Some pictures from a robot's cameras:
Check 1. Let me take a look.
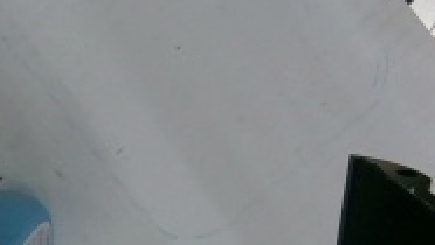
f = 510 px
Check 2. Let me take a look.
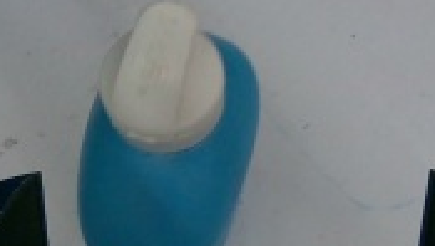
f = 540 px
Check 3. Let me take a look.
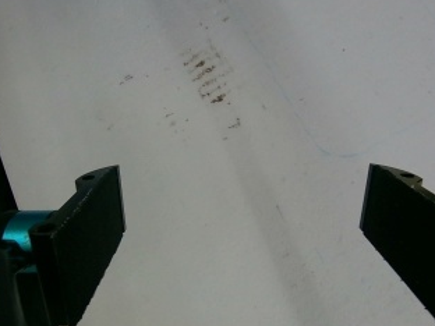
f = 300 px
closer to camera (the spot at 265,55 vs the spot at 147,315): the spot at 147,315
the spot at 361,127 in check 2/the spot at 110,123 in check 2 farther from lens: the spot at 361,127 in check 2
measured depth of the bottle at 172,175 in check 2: 15 centimeters
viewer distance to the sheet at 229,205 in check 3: 30 centimeters
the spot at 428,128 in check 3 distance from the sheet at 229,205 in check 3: 21 centimeters
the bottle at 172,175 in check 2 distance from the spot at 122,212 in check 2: 2 centimeters
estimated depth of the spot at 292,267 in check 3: 28 centimeters
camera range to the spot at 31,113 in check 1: 29 centimeters
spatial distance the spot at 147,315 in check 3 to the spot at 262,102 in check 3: 24 centimeters
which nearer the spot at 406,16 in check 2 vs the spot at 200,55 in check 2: the spot at 200,55 in check 2
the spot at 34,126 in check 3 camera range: 33 centimeters
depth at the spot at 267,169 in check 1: 32 centimeters
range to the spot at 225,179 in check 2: 16 centimeters
